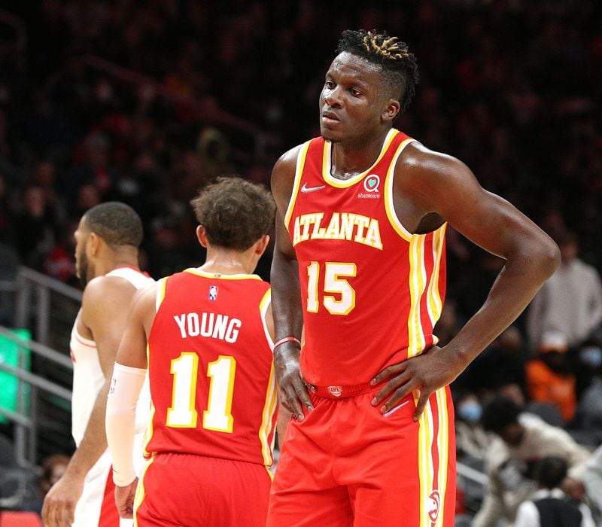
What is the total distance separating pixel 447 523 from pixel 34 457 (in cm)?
1210

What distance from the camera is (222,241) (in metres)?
8.66

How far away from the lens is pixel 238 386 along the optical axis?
326 inches

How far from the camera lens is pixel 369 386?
7059 mm

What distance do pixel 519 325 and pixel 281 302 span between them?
18484mm

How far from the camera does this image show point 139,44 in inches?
1152

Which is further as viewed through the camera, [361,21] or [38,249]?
[361,21]

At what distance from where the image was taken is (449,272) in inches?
1068

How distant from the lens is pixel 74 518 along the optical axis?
31.3 feet

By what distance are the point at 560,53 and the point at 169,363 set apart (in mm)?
25449

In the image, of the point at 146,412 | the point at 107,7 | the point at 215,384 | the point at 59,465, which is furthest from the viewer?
the point at 107,7

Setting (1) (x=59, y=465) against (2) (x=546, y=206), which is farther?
(2) (x=546, y=206)

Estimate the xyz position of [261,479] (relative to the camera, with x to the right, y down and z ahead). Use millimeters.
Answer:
(-151, 825, 8312)

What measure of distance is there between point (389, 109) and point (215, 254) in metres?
1.57

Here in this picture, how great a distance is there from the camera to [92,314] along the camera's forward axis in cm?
974

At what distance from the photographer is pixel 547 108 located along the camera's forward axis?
108 feet

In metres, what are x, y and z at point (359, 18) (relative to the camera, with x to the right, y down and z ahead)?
(0.89, -3.75, 33.41)

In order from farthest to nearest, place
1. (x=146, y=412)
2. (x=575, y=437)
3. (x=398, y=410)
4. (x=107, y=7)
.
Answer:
(x=107, y=7), (x=575, y=437), (x=146, y=412), (x=398, y=410)

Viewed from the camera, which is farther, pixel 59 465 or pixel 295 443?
pixel 59 465

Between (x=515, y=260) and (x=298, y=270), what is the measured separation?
150 cm

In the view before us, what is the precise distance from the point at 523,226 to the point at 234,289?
6.14 ft

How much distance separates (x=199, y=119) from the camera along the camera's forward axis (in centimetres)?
2942

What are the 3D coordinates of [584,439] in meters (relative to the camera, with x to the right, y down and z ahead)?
(2.76, 1.71, 21.25)
